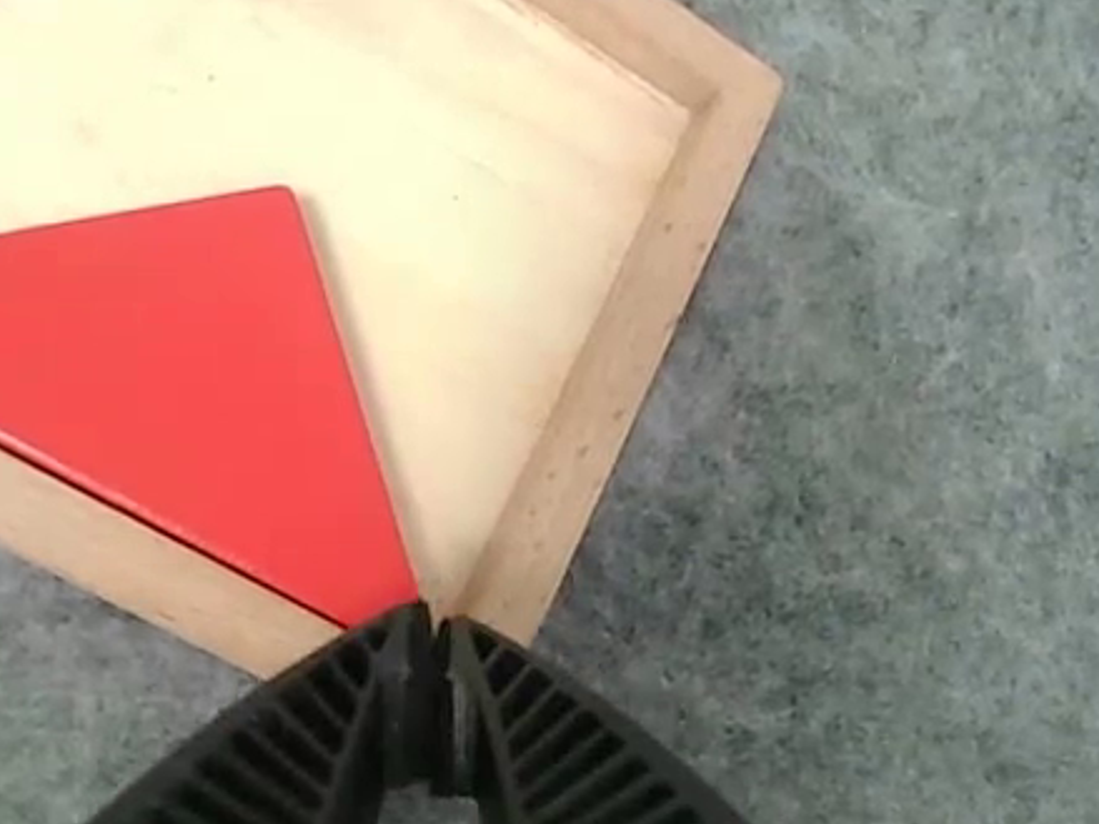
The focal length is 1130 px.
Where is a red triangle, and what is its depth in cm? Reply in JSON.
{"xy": [126, 361], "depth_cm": 14.5}
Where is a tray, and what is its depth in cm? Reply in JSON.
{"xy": [637, 361], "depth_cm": 17.1}
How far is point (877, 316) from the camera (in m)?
0.193
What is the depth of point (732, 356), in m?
0.182
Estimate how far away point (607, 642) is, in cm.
16.7
